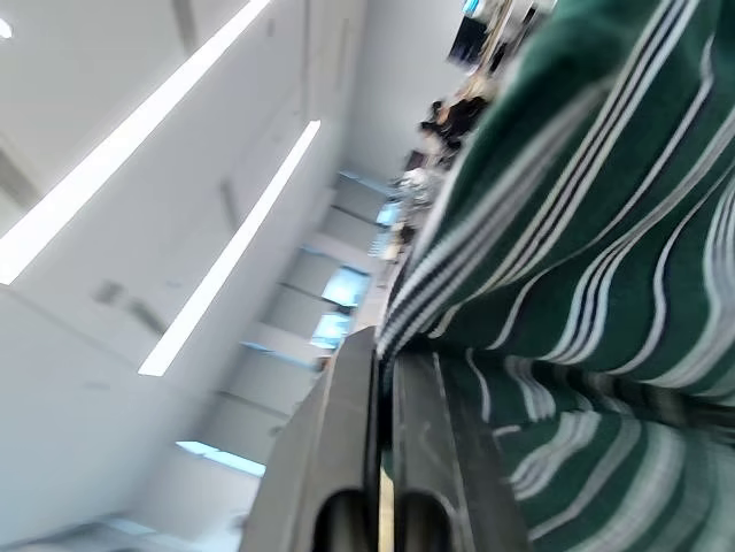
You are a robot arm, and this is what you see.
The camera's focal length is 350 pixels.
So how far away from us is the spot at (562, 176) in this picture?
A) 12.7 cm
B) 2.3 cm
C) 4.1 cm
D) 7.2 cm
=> D) 7.2 cm
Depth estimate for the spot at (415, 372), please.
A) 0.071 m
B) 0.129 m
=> A) 0.071 m
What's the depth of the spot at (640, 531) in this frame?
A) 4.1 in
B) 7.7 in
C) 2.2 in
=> A) 4.1 in
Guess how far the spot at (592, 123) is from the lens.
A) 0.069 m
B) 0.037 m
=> A) 0.069 m
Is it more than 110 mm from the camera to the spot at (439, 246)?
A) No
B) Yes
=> A) No
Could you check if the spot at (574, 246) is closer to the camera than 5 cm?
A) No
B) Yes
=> A) No
